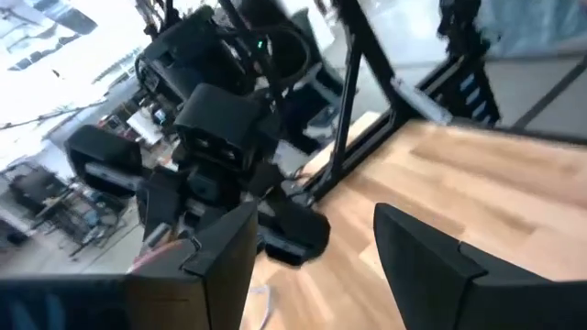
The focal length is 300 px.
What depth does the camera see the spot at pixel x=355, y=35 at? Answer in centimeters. Roughly 61.8cm.
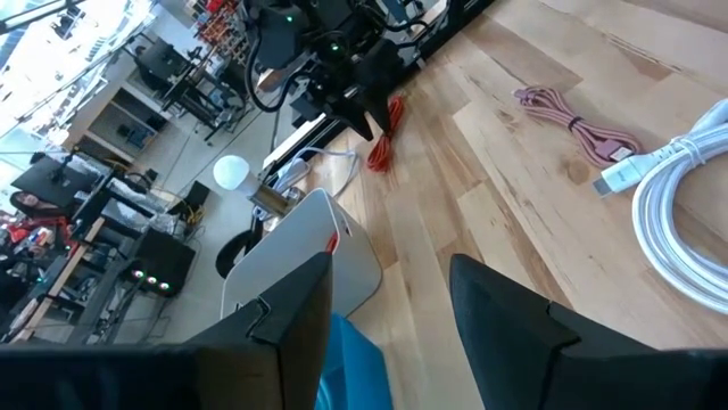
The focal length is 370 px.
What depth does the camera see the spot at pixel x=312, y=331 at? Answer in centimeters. Roughly 7.3cm.
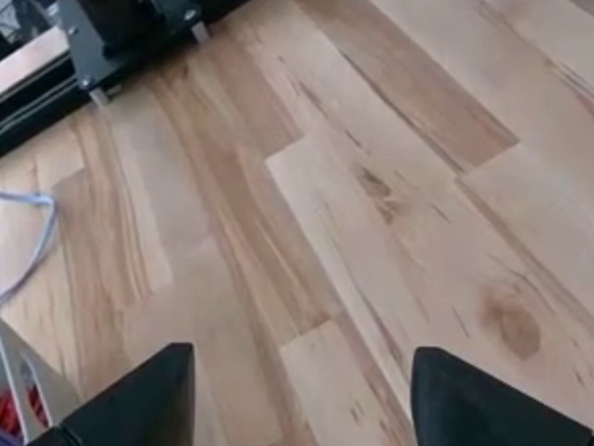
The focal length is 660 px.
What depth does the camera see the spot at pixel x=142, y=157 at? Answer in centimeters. Roughly 52.6cm.
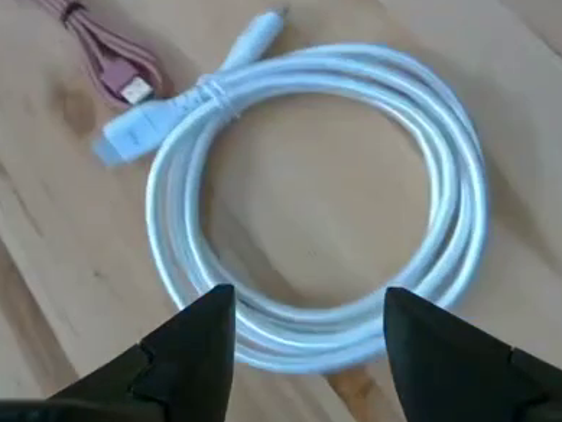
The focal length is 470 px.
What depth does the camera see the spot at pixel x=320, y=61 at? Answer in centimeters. Roughly 21.6cm.
